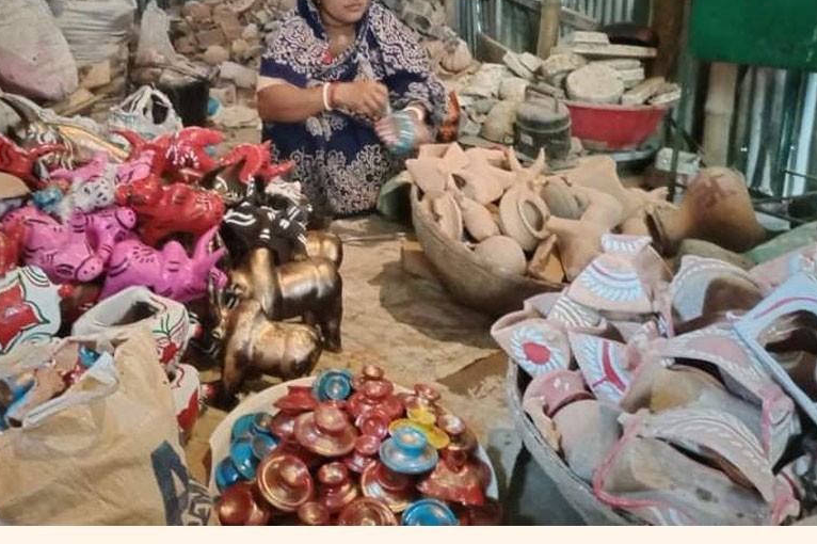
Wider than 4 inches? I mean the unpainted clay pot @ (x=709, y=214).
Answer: Yep.
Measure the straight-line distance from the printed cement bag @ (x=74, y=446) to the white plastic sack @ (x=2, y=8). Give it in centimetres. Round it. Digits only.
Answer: 231
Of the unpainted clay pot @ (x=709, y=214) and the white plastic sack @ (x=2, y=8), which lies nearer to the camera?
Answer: unpainted clay pot
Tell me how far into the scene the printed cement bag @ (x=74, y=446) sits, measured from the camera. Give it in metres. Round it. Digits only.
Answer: 1.75
